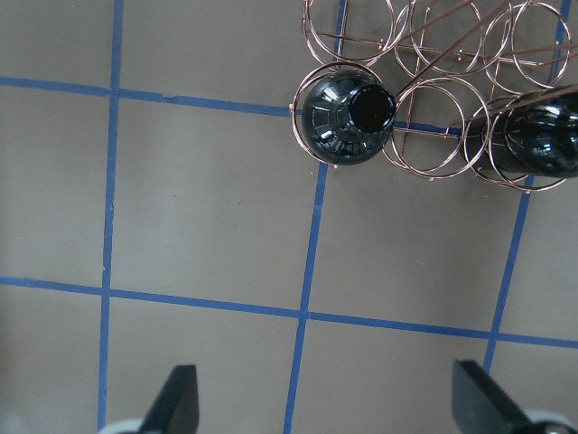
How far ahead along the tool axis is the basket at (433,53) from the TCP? Estimated 31.9 centimetres.
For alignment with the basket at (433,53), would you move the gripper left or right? I'm going with right.
